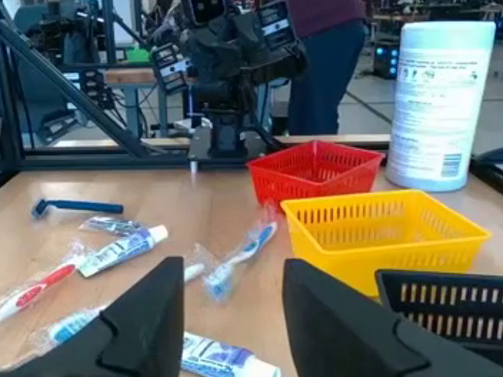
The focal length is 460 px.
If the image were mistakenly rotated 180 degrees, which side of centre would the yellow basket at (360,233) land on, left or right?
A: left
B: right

A

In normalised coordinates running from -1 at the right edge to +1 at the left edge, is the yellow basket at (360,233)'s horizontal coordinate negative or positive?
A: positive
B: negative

B

